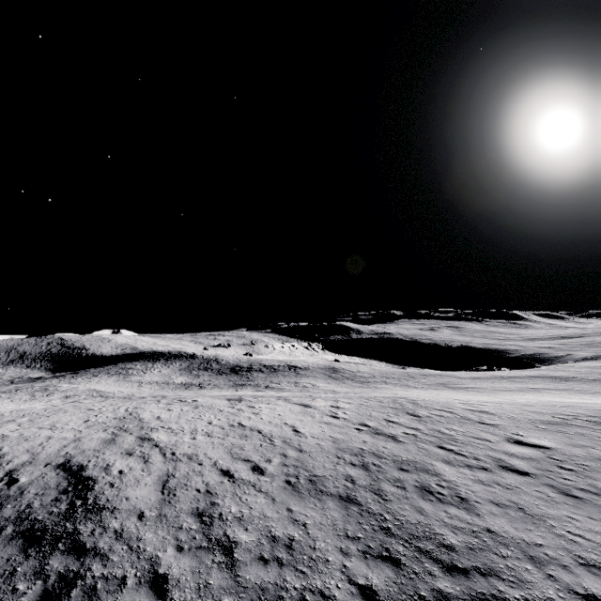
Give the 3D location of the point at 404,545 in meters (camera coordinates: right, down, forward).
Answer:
(2.40, 5.65, 6.94)

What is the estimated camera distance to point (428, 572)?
6.19 metres

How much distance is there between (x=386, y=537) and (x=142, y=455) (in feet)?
29.5

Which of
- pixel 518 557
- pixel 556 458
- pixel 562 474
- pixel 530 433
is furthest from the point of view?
pixel 530 433

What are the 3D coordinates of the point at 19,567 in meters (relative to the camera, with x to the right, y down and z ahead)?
(-5.92, 5.63, 6.33)

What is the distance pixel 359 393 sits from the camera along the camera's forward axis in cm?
3766

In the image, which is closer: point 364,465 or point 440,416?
point 364,465

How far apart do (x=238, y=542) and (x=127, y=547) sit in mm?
2542

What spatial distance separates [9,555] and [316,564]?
678cm

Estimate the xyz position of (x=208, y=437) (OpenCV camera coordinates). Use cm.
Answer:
(-401, 599, 1317)

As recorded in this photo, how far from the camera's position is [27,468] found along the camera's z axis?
10336 mm

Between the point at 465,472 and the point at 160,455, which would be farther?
the point at 160,455

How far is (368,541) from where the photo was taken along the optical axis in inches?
278

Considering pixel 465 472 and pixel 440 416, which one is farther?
pixel 440 416

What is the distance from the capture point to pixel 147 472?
1008cm

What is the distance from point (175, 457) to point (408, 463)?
336 inches

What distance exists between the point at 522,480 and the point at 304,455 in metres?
7.19

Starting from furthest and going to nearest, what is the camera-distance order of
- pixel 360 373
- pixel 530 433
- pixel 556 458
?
pixel 360 373 → pixel 530 433 → pixel 556 458

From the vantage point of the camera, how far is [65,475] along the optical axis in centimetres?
985

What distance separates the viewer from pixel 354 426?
48.6 feet

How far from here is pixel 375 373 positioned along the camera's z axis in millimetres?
61750

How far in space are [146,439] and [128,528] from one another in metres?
5.70

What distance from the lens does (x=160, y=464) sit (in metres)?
10.7
